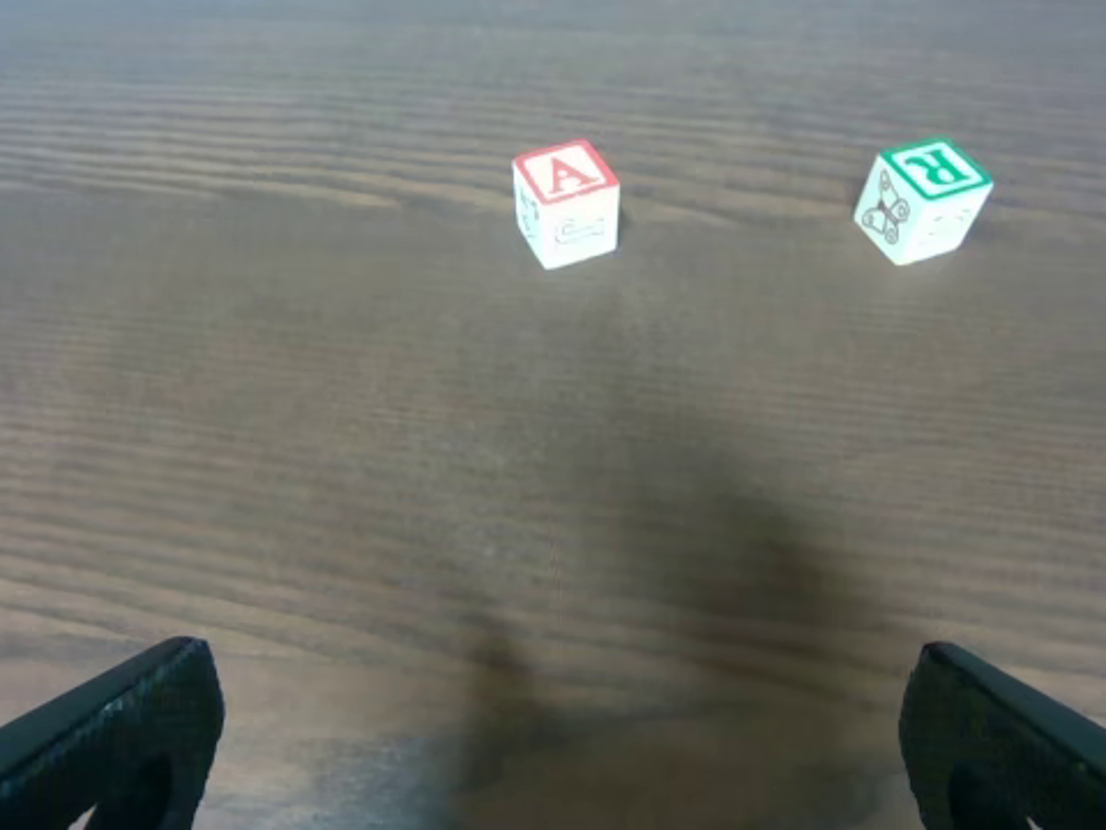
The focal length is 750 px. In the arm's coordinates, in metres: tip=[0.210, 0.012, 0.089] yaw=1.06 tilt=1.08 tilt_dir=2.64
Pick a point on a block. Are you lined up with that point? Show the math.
Block: at (929, 185)
Where the gripper would land, going straight down: (554, 804)
Error right in the picture ~ 0.129 m
Error up in the picture ~ 0.186 m
Picture right, in the arm's axes = (cos(yaw), sin(yaw)) = (cos(1.06), sin(1.06)) = (0.489, 0.872)
Picture up, in the arm's axes = (-sin(yaw), cos(yaw)) = (-0.872, 0.489)
Move = error right * picture right + error up * picture up = 0.129 * (0.489, 0.872) + 0.186 * (-0.872, 0.489) = (-0.099, 0.203) m
New position = tip + move = (0.210, 0.012) + (-0.099, 0.203) = (0.111, 0.215) m
Distance to move = sqrt((-0.099)**2 + 0.203**2) = 0.226 m
Lined up (within 0.02 m)? 0.226 >= 0.02, so no
